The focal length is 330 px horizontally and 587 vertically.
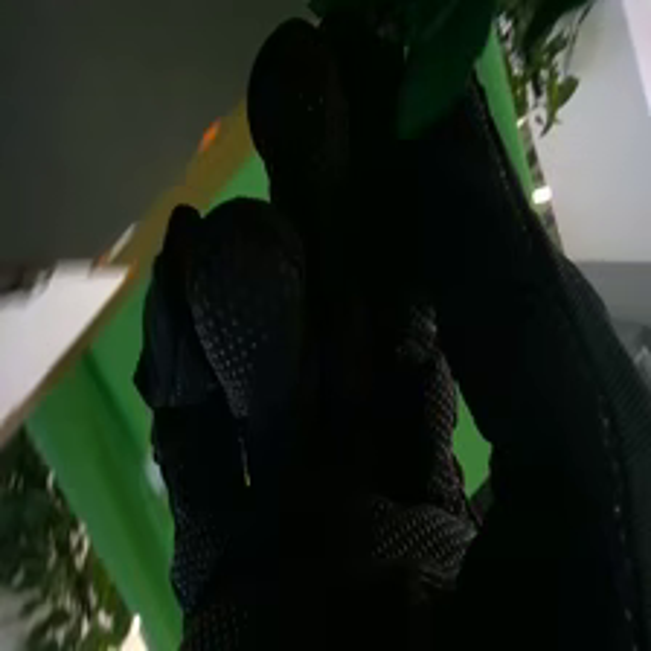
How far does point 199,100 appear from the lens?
0.745 feet

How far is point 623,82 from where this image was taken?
2245 mm

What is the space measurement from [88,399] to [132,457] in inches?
7.94

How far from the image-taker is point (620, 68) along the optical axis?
2.227 meters

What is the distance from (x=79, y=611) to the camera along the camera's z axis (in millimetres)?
2281

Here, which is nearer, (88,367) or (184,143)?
(184,143)

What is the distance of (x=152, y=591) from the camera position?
1.317 metres

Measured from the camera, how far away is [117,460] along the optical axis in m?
1.273

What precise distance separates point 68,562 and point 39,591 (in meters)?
0.195

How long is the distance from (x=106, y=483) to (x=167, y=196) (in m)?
1.263

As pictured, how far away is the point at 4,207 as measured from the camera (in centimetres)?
16.1

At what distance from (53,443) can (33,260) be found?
1335 millimetres

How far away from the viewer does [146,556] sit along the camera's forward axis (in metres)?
1.307

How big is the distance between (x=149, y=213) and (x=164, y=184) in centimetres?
3.0

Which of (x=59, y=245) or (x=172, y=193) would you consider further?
(x=172, y=193)

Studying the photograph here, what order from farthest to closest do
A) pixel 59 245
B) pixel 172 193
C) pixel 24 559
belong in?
1. pixel 24 559
2. pixel 172 193
3. pixel 59 245

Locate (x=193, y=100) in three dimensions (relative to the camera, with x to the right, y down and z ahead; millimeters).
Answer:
(-92, -85, 222)

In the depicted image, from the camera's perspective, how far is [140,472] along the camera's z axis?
50.96 inches

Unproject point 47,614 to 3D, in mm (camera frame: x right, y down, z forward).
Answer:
(-1931, 1130, 2244)

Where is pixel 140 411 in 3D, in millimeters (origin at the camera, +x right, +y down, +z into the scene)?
(-739, 196, 1285)

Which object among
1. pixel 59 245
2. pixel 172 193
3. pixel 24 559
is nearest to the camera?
pixel 59 245

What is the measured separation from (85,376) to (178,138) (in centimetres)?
130.8

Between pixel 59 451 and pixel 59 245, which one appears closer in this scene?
pixel 59 245
